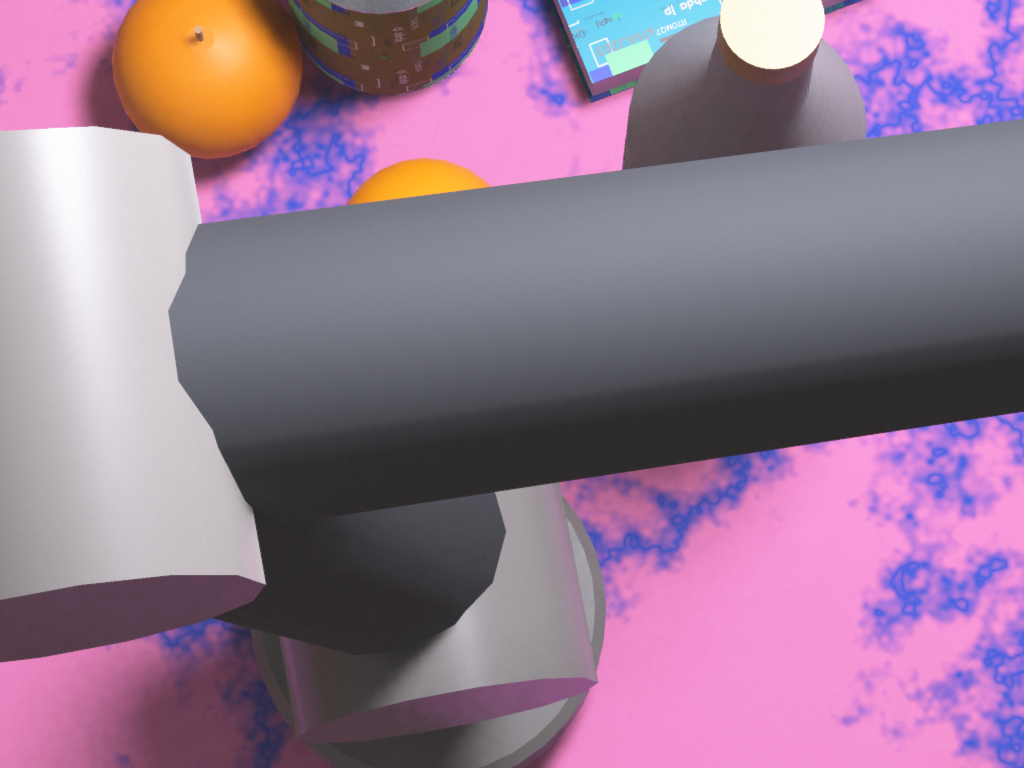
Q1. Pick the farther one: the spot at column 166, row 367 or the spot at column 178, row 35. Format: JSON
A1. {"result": "spot at column 178, row 35"}

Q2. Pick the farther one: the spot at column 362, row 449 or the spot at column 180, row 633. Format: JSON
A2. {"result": "spot at column 180, row 633"}

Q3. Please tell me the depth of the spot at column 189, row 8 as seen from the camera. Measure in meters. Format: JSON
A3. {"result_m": 1.31}

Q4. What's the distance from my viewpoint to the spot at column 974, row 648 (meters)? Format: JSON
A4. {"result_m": 1.32}

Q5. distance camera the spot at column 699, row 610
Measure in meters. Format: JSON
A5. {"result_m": 1.32}

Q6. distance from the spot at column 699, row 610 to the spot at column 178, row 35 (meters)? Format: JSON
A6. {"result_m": 0.28}

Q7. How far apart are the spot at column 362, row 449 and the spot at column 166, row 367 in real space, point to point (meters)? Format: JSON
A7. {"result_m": 0.05}

